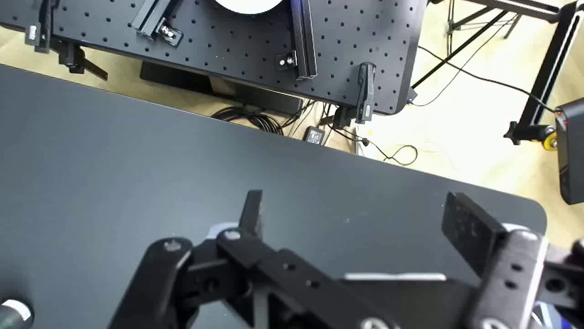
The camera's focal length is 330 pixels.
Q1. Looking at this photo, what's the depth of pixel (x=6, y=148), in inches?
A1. I'd estimate 19.5 inches.

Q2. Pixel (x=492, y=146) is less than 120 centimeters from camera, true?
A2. No.

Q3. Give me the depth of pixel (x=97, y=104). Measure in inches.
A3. Its depth is about 20.3 inches.

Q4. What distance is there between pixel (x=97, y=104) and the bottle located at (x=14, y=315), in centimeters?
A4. Roughly 34.4 centimeters in a straight line.

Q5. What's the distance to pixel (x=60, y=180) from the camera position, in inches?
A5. Estimated at 20.2 inches.

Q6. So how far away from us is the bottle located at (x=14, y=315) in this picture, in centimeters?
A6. Looks like 50.9 centimeters.

